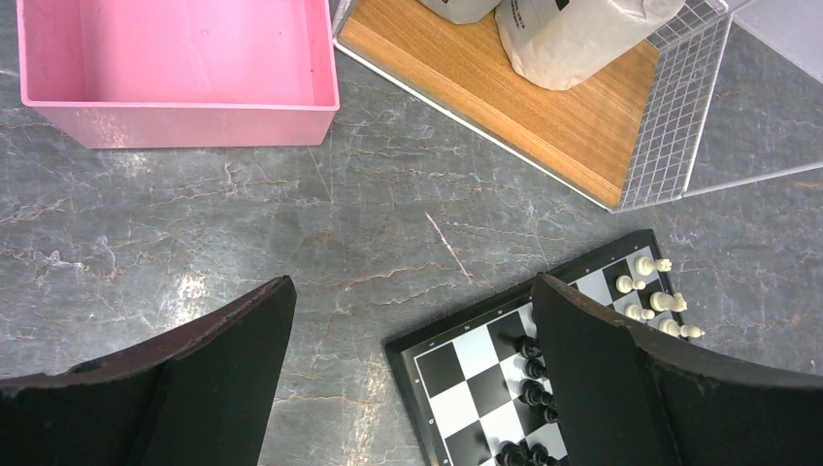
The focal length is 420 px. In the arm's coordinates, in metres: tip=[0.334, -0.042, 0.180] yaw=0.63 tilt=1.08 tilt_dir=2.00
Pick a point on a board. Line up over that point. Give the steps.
Board: pixel (455, 361)
Going straight down, the gripper lands at: (332, 295)
Gap right in the image ≈ 0.091 m
Gap up in the image ≈ -0.049 m
Image right, in the arm's axes = (cos(yaw), sin(yaw)) = (cos(0.63), sin(0.63)) = (0.808, 0.589)
Image up, in the arm's axes = (-sin(yaw), cos(yaw)) = (-0.589, 0.808)
Move = gap right × image right + gap up × image up = 0.091 × (0.808, 0.589) + (-0.049) × (-0.589, 0.808) = (0.102, 0.014) m
Goal = tip + move = (0.334, -0.042) + (0.102, 0.014) = (0.436, -0.028) m
Distance to move = √(0.102² + 0.014²) = 0.103 m
Lined up to begin with (within 0.02 m)? 0.103 ≥ 0.02, so no
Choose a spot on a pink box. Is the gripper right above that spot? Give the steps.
Pink box: pixel (152, 73)
Going straight down, the gripper lands at: (332, 295)
Gap right in the image ≈ -0.126 m
Gap up in the image ≈ 0.146 m
Image right, in the arm's axes = (cos(yaw), sin(yaw)) = (cos(0.63), sin(0.63)) = (0.808, 0.589)
Image up, in the arm's axes = (-sin(yaw), cos(yaw)) = (-0.589, 0.808)
Move = gap right × image right + gap up × image up = -0.126 × (0.808, 0.589) + 0.146 × (-0.589, 0.808) = (-0.188, 0.044) m
Goal = tip + move = (0.334, -0.042) + (-0.188, 0.044) = (0.146, 0.002) m
Distance to move = √((-0.188)² + 0.044²) = 0.193 m
Lined up (within 0.02 m)? 0.193 ≥ 0.02, so no
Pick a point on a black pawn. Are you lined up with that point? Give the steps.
Black pawn: pixel (530, 351)
Going straight down, the gripper lands at: (332, 295)
Gap right in the image ≈ 0.154 m
Gap up in the image ≈ -0.045 m
Image right, in the arm's axes = (cos(yaw), sin(yaw)) = (cos(0.63), sin(0.63)) = (0.808, 0.589)
Image up, in the arm's axes = (-sin(yaw), cos(yaw)) = (-0.589, 0.808)
Move = gap right × image right + gap up × image up = 0.154 × (0.808, 0.589) + (-0.045) × (-0.589, 0.808) = (0.151, 0.054) m
Goal = tip + move = (0.334, -0.042) + (0.151, 0.054) = (0.485, 0.012) m
Distance to move = √(0.151² + 0.054²) = 0.160 m
Lined up (within 0.02 m)? 0.160 ≥ 0.02, so no
